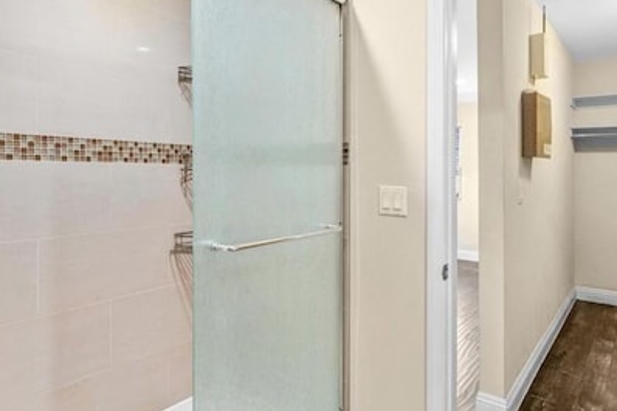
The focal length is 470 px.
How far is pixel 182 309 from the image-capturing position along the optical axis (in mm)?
2327

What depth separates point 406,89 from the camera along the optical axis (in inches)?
71.3

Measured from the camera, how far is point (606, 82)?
472cm

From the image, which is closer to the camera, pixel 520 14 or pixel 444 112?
pixel 444 112

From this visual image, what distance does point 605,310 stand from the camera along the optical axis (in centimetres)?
462

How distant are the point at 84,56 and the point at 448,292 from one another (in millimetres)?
1731

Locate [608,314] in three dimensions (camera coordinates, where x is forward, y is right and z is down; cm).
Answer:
(452, 270, 97)

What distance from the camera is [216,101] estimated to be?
1352mm

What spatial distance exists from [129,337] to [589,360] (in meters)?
3.06

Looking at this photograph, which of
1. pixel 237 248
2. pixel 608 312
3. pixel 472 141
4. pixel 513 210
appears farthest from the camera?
pixel 472 141

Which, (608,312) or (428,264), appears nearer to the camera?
(428,264)

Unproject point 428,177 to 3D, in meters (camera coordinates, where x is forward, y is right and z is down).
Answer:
(1.77, 0.44, -0.11)

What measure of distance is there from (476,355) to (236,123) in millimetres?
2712

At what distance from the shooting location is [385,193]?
1890 mm

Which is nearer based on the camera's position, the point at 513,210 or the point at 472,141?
the point at 513,210

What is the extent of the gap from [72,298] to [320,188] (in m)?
1.10

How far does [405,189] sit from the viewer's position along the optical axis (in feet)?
6.03

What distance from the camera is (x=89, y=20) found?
6.06 ft

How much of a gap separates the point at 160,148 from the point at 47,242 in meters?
0.68

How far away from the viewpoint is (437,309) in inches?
70.3

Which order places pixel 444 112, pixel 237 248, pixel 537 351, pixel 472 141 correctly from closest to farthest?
pixel 237 248 < pixel 444 112 < pixel 537 351 < pixel 472 141

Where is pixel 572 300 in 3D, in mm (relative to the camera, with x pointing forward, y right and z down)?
(4827, 2556, 907)

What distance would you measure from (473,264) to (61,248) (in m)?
6.08
